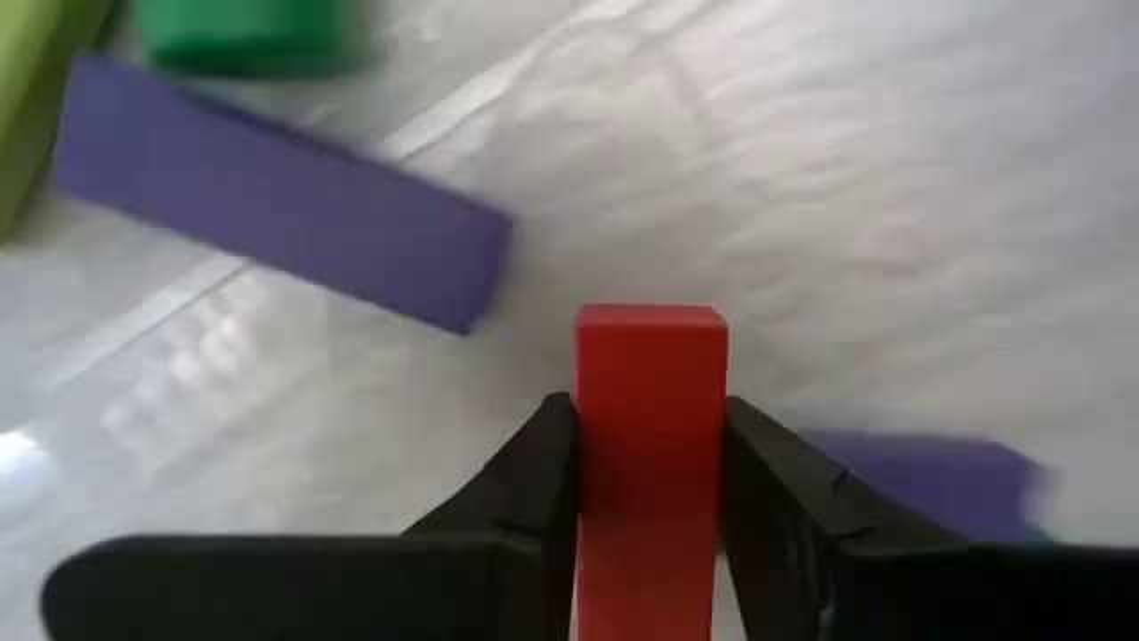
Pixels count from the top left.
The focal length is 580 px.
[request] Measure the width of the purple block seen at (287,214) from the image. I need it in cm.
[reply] 2.3 cm.
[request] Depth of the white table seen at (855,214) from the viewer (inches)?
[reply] 4.7 in.
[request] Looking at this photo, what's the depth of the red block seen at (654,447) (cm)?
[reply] 9.0 cm.
